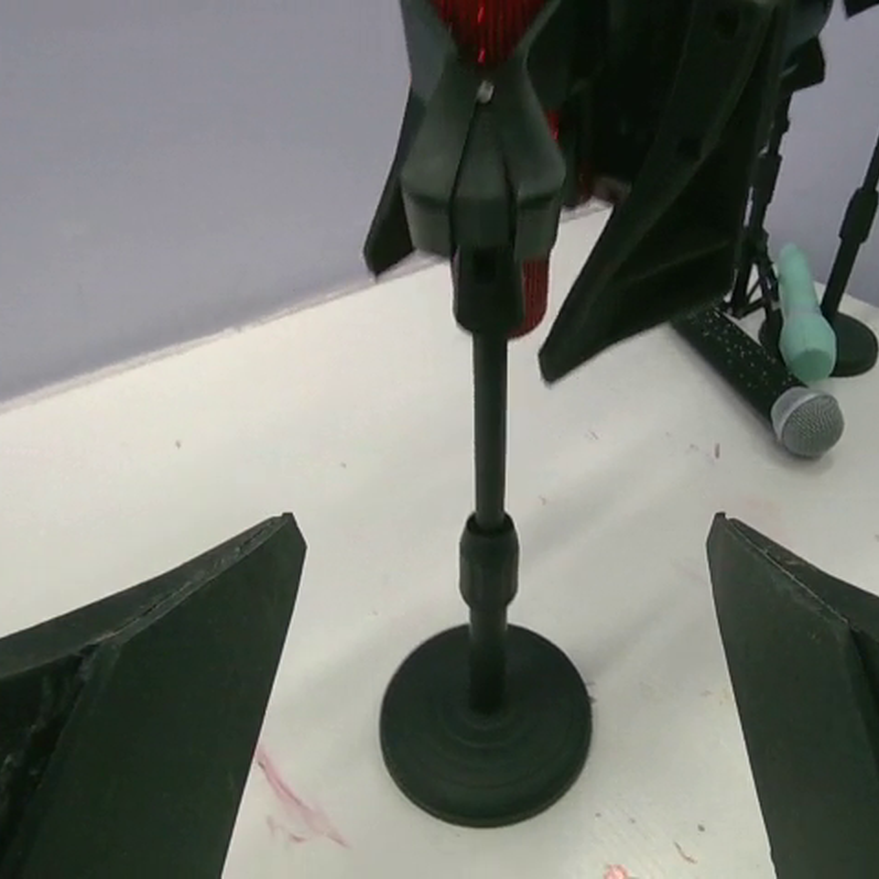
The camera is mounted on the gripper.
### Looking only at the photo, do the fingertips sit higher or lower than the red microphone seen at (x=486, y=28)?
lower

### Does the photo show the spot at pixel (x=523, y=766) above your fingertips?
no

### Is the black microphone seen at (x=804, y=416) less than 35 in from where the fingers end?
yes

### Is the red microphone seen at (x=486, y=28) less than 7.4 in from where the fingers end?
yes

